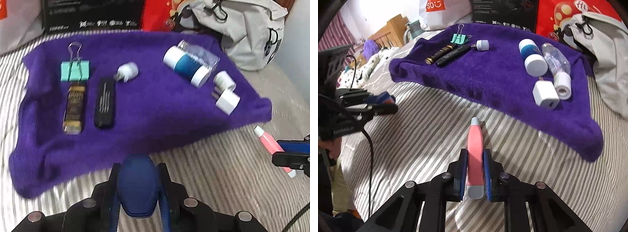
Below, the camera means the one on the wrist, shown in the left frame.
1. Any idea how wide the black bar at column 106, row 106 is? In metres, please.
My estimate is 0.025 m.
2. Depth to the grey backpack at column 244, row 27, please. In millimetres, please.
That's 295 mm.
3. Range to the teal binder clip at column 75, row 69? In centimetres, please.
24.3 cm.
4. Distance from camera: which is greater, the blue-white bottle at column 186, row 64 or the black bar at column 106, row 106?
That's the blue-white bottle.
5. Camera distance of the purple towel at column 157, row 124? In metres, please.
0.229 m, roughly.
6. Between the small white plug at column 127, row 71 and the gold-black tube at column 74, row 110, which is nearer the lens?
The gold-black tube sits closer.
